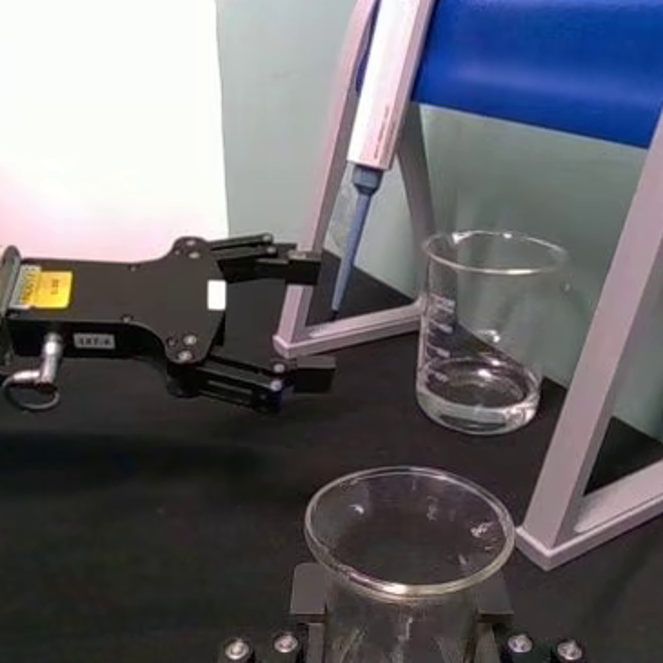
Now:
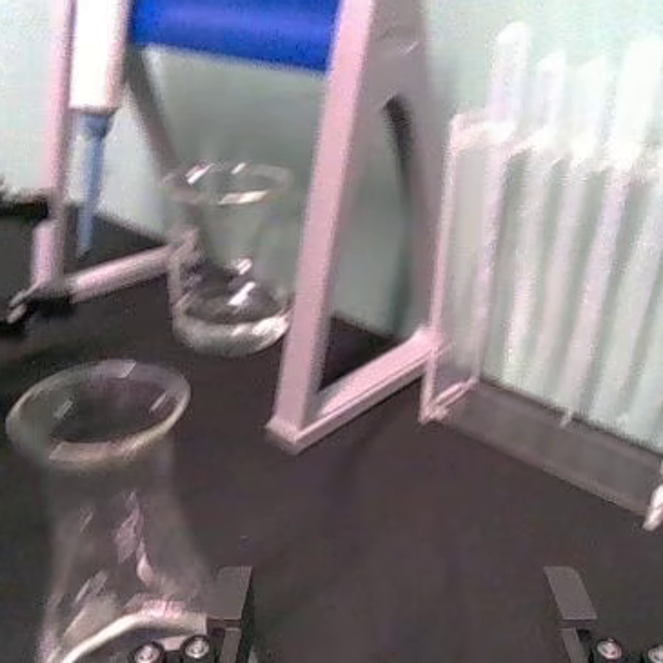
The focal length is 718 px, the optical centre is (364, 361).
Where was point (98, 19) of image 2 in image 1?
[385, 77]
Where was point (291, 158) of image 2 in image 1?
[562, 230]
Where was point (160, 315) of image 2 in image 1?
[399, 379]
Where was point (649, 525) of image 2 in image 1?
out of view
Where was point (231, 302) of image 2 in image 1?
[476, 377]
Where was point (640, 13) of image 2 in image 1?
out of view
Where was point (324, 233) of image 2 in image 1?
[618, 329]
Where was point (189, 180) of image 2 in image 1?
[453, 243]
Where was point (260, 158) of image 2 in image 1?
[530, 228]
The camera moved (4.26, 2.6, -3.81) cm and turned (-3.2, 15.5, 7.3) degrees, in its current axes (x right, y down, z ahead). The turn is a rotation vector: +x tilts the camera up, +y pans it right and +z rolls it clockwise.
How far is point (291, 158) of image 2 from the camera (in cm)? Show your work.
Same point in image 1: (562, 230)
Lens distortion: small
Without the rotation = (562, 230) rotated by (3.2, -15.5, -7.3) degrees = (344, 182)
Disparity in x = 344 − 291 = 53 px
Pixels from centre = 344 − 364 = -20 px
Depth = (focal length × move right − pixels from centre × move ahead) / disparity = (718 × 4.26 − (-20) × (-3.81)) / 53 = (3058.68 − 76.2) / 53 = 2982.48 / 53 = 56.3 cm
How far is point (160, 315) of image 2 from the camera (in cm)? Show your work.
Same point in image 1: (399, 379)
Lens distortion: small
Without the rotation = (399, 379) rotated by (3.2, -15.5, -7.3) degrees = (202, 347)
Disparity in x = 202 − 160 = 42 px
Pixels from centre = 202 − 364 = -162 px
Depth = (focal length × move right − pixels from centre × move ahead) / disparity = (718 × 4.26 − (-162) × (-3.81)) / 42 = (3058.68 − 617.22) / 42 = 2441.46 / 42 = 58.1 cm
